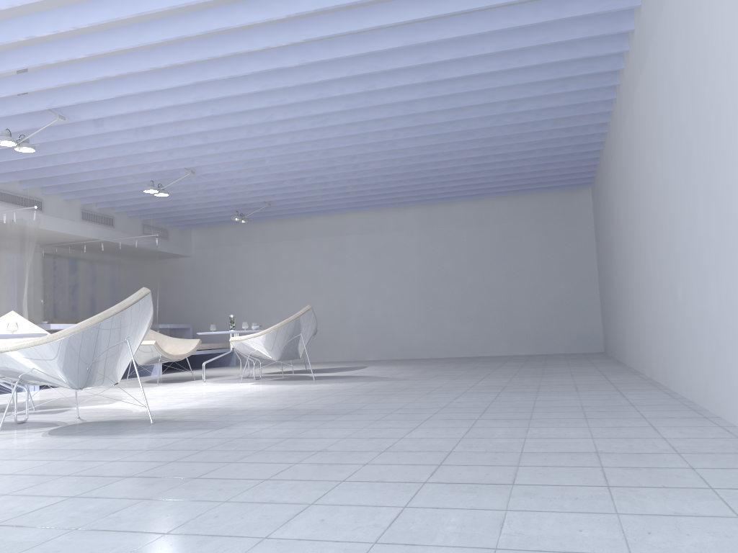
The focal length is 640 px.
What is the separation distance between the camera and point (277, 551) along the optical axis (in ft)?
4.31

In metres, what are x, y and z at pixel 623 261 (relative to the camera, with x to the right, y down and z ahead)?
(2.46, -0.15, 6.20)

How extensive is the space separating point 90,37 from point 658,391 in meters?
4.44

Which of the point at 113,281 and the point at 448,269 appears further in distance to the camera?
the point at 448,269

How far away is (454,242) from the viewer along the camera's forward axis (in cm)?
1042

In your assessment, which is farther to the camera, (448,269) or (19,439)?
(448,269)

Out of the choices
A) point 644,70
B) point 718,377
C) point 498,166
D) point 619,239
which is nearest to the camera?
point 718,377

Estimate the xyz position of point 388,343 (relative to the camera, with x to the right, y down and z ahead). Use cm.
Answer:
(33, 111, 1061)

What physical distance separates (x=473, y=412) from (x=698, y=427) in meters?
1.12

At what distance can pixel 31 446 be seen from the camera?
291cm

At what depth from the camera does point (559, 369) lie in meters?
6.28

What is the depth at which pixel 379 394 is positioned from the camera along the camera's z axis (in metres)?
4.61

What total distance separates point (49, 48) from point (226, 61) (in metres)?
1.23

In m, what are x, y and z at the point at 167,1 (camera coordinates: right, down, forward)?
(-1.21, -1.66, 3.85)

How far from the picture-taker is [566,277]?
32.5 feet

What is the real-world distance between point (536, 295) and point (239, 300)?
5.14 m

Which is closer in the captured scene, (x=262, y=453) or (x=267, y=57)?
(x=262, y=453)

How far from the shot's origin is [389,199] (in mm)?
9946

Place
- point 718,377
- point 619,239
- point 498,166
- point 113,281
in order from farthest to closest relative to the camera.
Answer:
point 113,281, point 498,166, point 619,239, point 718,377

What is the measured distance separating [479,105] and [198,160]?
3.27m

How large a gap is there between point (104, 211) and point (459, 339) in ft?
19.0

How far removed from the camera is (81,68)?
4862 mm

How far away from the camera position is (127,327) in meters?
3.55
